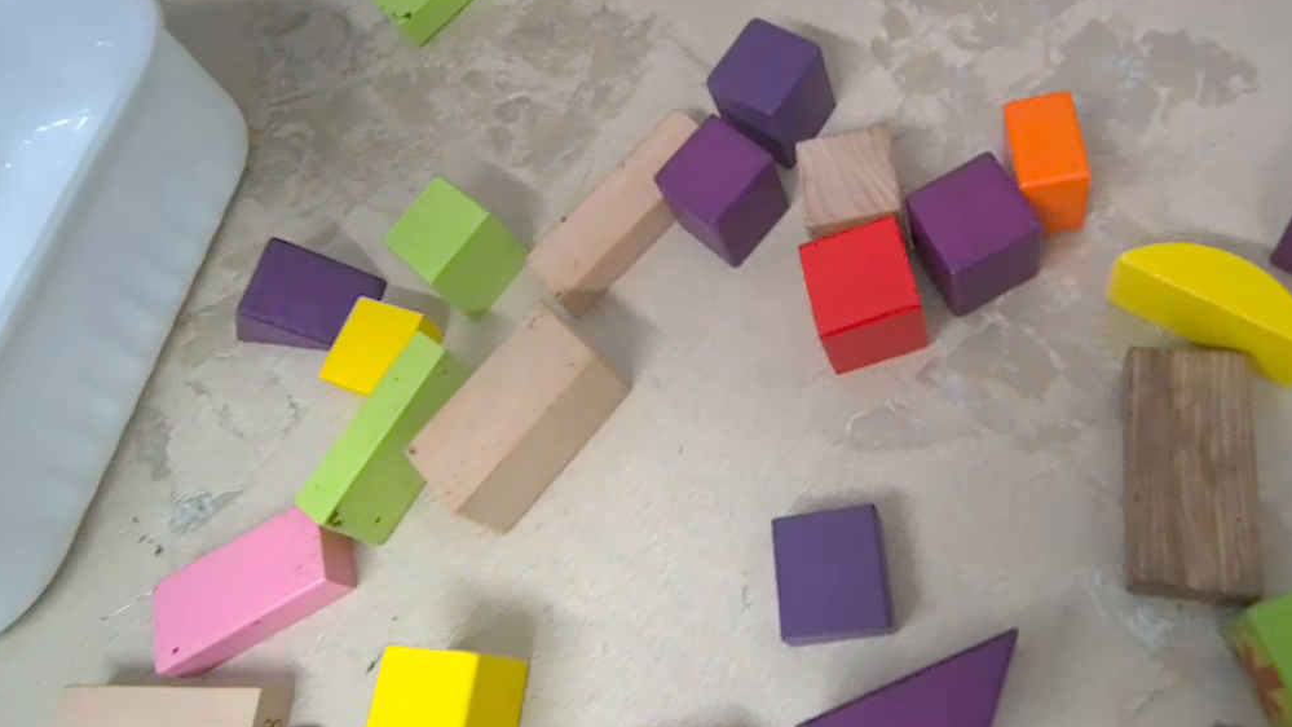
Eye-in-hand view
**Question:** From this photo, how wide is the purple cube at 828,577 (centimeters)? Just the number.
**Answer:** 3

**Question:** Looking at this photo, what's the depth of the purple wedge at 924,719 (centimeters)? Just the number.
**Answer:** 20

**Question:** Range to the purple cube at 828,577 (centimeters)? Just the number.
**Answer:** 23

